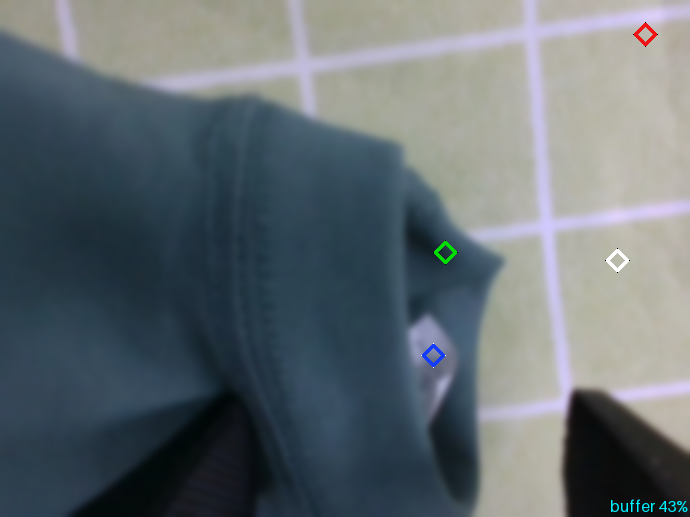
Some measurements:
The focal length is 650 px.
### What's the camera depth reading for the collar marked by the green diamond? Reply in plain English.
134 mm or so.

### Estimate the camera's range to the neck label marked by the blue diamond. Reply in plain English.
Around 138 mm.

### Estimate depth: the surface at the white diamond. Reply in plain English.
Estimated at 143 mm.

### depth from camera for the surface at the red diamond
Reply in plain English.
It's about 138 mm away.

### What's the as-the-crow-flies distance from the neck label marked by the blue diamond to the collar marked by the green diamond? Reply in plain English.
roughly 23 mm

